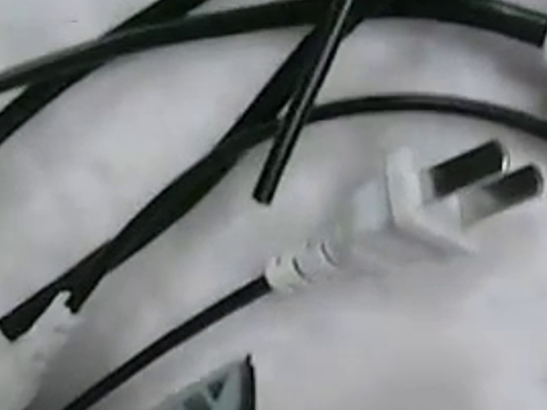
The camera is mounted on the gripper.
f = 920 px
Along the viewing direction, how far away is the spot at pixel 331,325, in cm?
17.8 centimetres, roughly.

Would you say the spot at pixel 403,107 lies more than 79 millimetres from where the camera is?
Yes.

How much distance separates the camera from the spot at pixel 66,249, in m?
The spot at pixel 66,249 sits about 0.194 metres away.

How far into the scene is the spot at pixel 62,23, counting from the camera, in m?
The depth is 0.188 metres.

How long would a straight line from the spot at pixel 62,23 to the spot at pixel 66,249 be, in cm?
The distance is about 4.6 centimetres.

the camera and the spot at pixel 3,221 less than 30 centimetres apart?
Yes.

